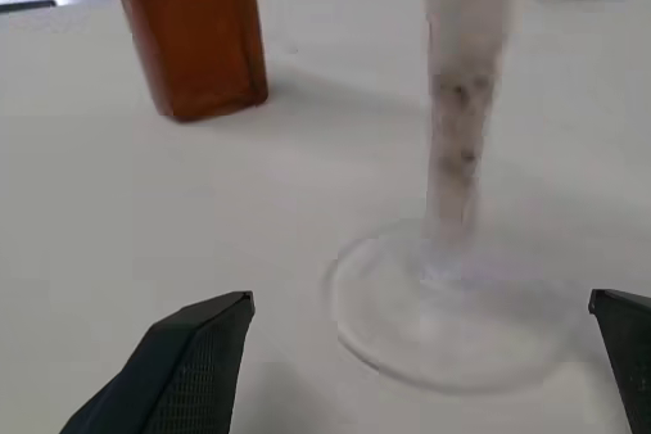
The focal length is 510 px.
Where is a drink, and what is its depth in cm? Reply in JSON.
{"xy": [197, 31], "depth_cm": 25.2}
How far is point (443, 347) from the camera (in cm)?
13.7
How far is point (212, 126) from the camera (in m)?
0.282
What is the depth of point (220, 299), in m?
0.096
